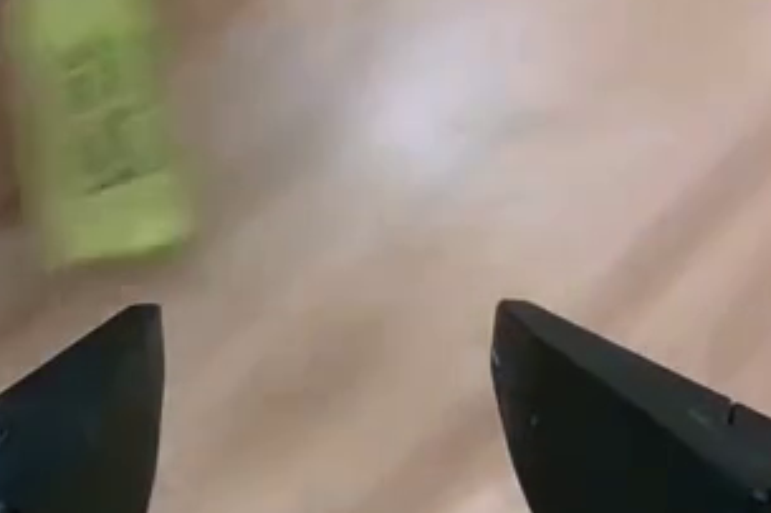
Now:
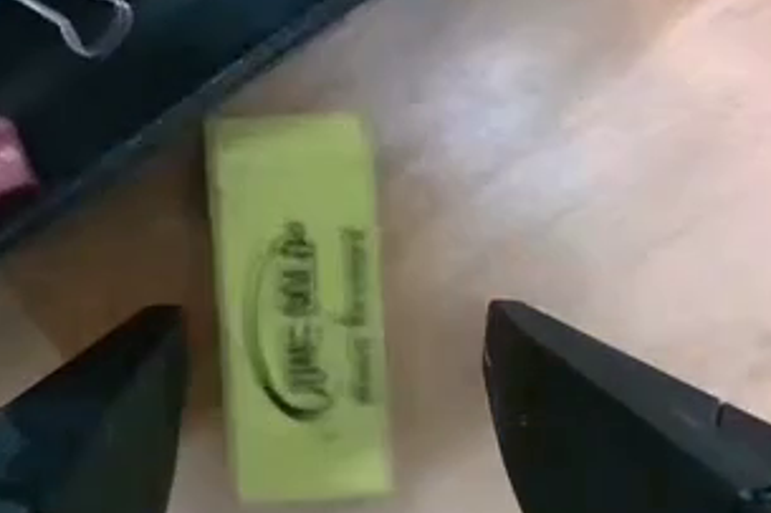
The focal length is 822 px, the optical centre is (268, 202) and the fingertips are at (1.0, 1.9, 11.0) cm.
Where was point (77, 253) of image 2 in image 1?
out of view
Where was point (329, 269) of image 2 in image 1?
[111, 75]
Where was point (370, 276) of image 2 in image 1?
[145, 77]
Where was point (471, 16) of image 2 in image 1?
out of view
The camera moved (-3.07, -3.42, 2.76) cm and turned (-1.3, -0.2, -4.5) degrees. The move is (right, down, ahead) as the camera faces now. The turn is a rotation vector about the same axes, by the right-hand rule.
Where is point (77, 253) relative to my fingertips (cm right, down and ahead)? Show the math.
Match in image 1: out of view, so can't triangulate
Estimated depth ~ 10.9 cm
Right of the camera = (x - centre x) * depth / focal length = (77 - 268) * 10.9 / 822 = -2.5 cm
Down from the camera = (y - centre y) * depth / focal length = (253 - 202) * 10.9 / 822 = 0.7 cm
From the fingertips = (right, down, depth) - fingertips = (-2.5, 0.7, 10.9) - (1.0, 1.9, 11.0) = (-3.5, -1.2, -0.1) cm
Is that point where the fingertips would close? maybe
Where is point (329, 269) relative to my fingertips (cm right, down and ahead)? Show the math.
Match in image 1: (111, 75)
Lens distortion: small
With the camera's turn undone = (111, 75) rotated by (1.3, 0.2, 4.5) degrees = (125, 44)
Disparity in y = 44 - 269 = -225 px
Pixels from centre = 44 - 202 = -158 px
Depth = (focal length * move down - pixels from centre * move ahead) / disparity = (822 * (-3.42) - (-158) * 2.76) / (-225) = (-2811.24 - (-436.08)) / (-225) = -2375.16 / (-225) = 10.6 cm
Right of the camera = (x - centre x) * depth / focal length = (329 - 268) * 10.6 / 822 = 0.8 cm
Down from the camera = (y - centre y) * depth / focal length = (269 - 202) * 10.6 / 822 = 0.9 cm
From the fingertips = (right, down, depth) - fingertips = (0.8, 0.9, 10.6) - (1.0, 1.9, 11.0) = (-0.2, -1.0, -0.4) cm
Is that point where the fingertips would close? maybe
